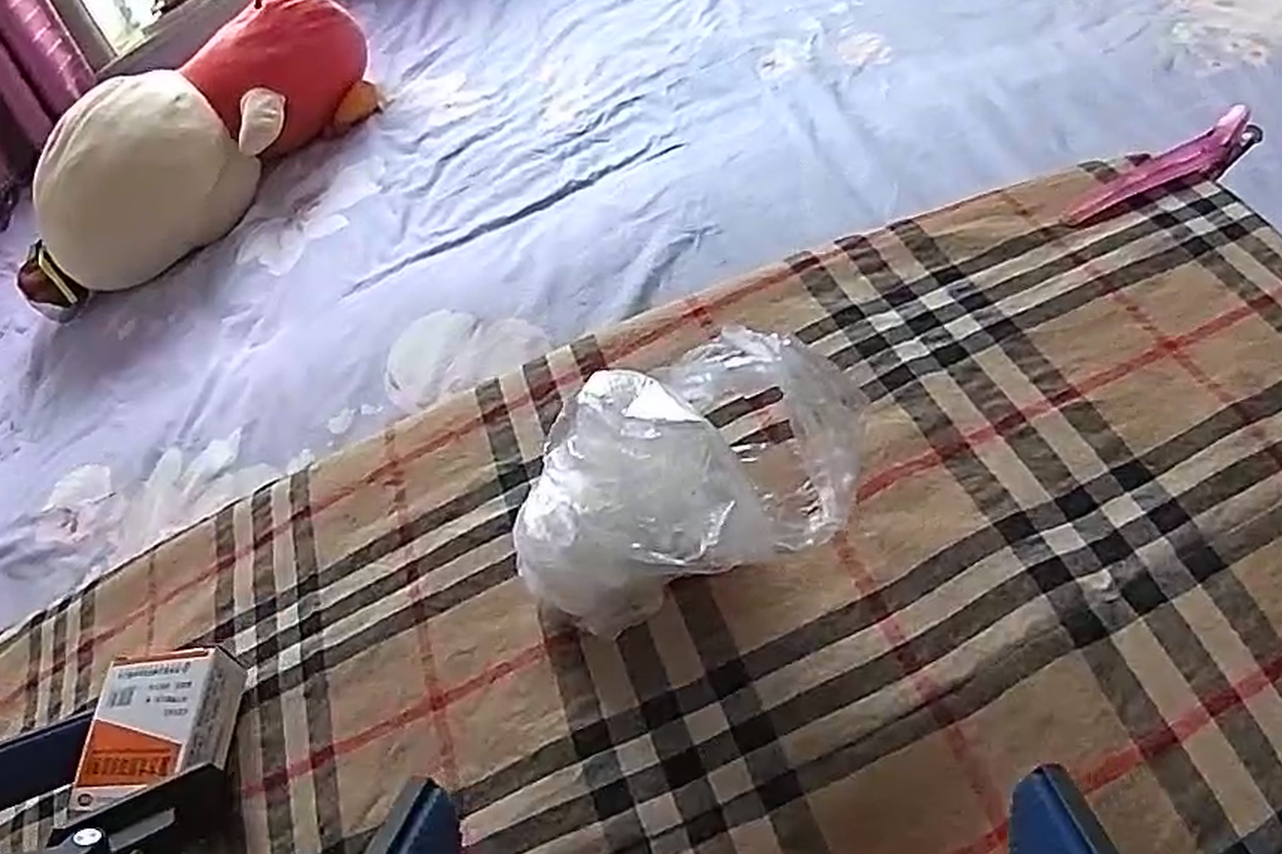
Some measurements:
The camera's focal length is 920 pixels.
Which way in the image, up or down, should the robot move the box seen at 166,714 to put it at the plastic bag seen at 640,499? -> up
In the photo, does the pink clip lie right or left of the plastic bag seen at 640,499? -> right
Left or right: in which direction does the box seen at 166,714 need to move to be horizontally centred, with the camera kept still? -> right
